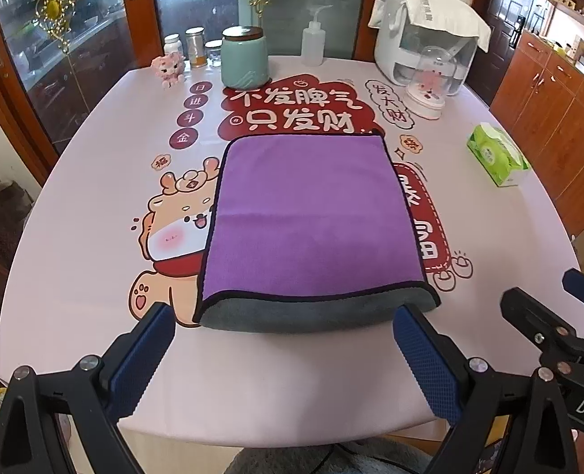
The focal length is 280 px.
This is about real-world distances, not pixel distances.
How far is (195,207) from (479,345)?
44.7 centimetres

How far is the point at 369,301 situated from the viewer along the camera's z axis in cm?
31.2

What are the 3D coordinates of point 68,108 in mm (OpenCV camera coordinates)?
(-925, -531, 770)

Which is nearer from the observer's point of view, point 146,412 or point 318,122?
point 146,412

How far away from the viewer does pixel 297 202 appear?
390 mm

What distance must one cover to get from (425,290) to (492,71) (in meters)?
3.256

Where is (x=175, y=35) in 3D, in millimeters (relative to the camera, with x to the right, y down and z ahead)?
(-316, -553, 558)

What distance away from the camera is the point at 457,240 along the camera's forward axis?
37.9cm

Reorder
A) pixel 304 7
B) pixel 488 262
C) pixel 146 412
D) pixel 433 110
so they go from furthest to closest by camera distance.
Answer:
pixel 304 7
pixel 433 110
pixel 488 262
pixel 146 412

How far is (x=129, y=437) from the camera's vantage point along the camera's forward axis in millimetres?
724

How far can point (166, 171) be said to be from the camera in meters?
0.414

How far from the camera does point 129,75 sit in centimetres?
62.0

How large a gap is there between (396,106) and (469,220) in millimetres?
331

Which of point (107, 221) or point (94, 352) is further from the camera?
point (107, 221)

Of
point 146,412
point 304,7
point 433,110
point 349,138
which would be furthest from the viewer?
point 304,7

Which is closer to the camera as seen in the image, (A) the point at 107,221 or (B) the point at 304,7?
(A) the point at 107,221

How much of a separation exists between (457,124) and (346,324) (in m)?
0.583

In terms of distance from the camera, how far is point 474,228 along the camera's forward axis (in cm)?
39.4

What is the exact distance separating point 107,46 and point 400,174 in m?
2.074

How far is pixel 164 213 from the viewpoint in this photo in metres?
0.370

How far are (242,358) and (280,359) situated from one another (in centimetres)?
4.2

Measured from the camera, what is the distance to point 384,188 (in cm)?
41.6

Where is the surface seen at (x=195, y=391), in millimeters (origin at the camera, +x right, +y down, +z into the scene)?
(-103, 170, 254)
